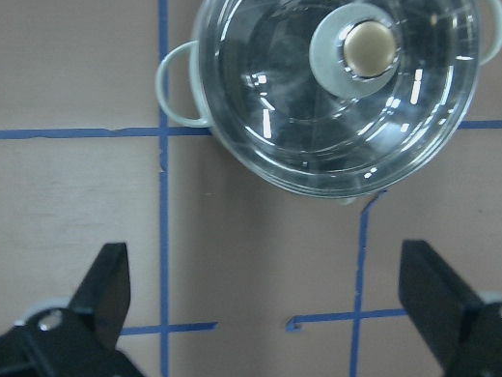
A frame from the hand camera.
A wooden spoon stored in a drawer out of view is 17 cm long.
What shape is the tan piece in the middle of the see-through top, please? Round
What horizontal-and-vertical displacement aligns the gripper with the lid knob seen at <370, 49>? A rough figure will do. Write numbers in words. right: eight centimetres and up: seven centimetres
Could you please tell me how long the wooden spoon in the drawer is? The wooden spoon is 17 cm long.
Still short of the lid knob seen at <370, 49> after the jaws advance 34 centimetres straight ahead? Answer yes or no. no
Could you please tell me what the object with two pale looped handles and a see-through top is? A cooking pot with a lid
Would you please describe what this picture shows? A lidded pot with two handles sits on a light surface marked with blue lines, with dark gripper fingers at the lower corners.
